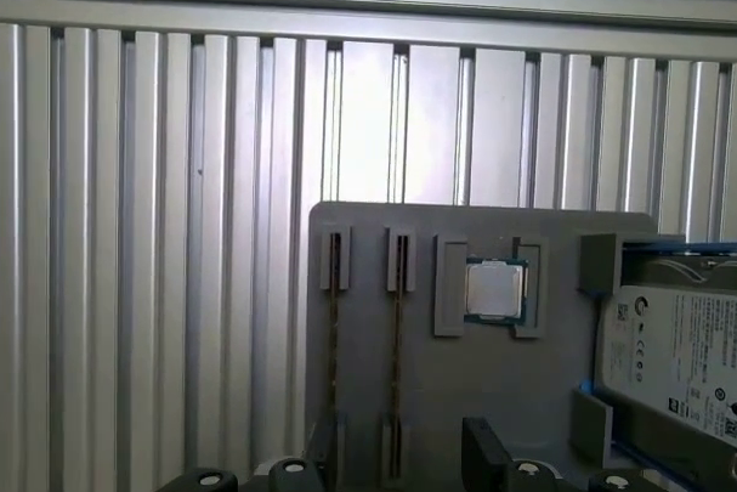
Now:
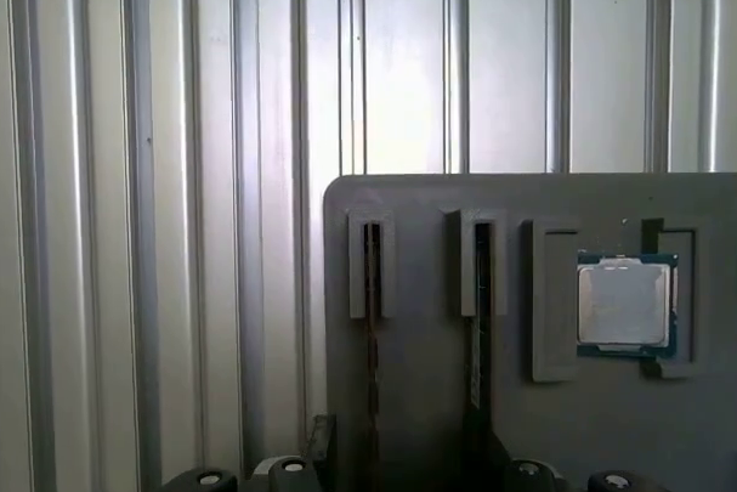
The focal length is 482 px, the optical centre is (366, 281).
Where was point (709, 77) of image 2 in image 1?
[564, 146]
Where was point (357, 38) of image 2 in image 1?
[336, 110]
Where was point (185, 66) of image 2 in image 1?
[224, 125]
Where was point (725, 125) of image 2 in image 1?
[573, 178]
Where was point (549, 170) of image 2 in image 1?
[455, 202]
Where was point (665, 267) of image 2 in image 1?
[520, 268]
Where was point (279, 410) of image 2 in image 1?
[275, 347]
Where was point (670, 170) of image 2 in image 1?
[535, 205]
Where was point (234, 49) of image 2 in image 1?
[256, 115]
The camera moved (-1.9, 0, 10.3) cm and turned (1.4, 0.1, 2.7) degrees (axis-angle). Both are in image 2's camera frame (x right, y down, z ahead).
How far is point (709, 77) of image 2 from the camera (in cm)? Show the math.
Match in image 1: (564, 146)
Lens distortion: small
Without the rotation = (564, 146) rotated by (-1.4, -0.1, -2.7) degrees = (555, 150)
Disparity in x = 555 − 709 = -154 px
Pixels from centre = 555 − 366 = 189 px
Depth = (focal length × move right − pixels from centre × move ahead) ÷ disparity = (482 × (-1.9) − 189 × 10.3) ÷ (-154) = (-915.8 − 1946.7) ÷ (-154) = -2862.5 ÷ (-154) = 18.6 cm
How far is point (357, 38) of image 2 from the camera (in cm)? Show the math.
Match in image 1: (336, 110)
Lens distortion: small
Without the rotation = (336, 110) rotated by (-1.4, -0.1, -2.7) degrees = (328, 125)
Disparity in y = 125 − 38 = 87 px
Pixels from centre = 125 − 281 = -156 px
Depth = (focal length × move down − pixels from centre × move ahead) ÷ disparity = (482 × 0 − (-156) × 10.3) ÷ 87 = (0 − (-1606.8)) ÷ 87 = 1606.8 ÷ 87 = 18.5 cm
